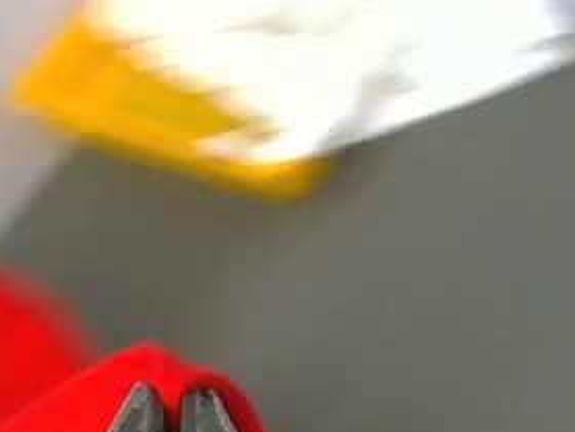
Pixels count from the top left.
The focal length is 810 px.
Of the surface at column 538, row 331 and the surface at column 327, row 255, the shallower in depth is the surface at column 538, row 331.
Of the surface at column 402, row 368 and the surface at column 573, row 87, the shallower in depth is the surface at column 402, row 368.
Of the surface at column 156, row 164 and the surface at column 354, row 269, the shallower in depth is the surface at column 354, row 269.
